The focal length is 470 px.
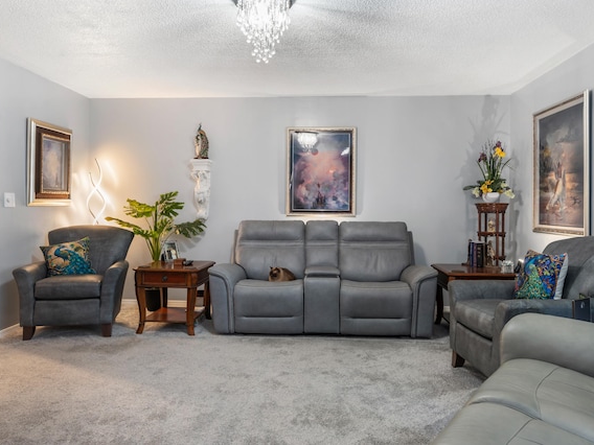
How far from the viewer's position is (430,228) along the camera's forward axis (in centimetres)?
499

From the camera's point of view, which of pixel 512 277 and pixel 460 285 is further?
pixel 512 277

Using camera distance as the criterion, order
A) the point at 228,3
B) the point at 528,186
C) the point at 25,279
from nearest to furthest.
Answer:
the point at 228,3, the point at 25,279, the point at 528,186

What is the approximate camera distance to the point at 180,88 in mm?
4781

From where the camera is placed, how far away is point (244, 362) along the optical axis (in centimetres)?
330

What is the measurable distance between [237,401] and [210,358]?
0.86 meters

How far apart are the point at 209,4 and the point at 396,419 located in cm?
260

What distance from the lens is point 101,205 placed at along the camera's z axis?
5204 mm

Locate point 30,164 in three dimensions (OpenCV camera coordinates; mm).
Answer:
(-2417, -527, 4210)

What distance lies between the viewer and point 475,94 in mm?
4943

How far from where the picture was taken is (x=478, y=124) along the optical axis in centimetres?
495

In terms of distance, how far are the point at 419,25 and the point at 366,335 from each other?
2511 millimetres

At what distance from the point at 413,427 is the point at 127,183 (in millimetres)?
4083

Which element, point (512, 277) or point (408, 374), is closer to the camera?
point (408, 374)

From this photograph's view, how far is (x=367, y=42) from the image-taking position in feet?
11.4

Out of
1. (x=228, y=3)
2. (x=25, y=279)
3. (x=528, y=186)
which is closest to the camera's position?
(x=228, y=3)

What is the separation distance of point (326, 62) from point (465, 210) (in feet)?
7.31

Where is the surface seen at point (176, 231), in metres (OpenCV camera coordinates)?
(-1.30, 0.10, 4.99)

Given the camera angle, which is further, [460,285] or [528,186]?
[528,186]

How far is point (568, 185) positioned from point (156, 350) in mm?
3501

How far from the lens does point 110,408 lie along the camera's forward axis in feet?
8.12

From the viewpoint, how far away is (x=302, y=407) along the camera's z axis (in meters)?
2.52

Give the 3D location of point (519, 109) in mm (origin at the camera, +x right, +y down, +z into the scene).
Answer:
(2232, -1140, 4691)
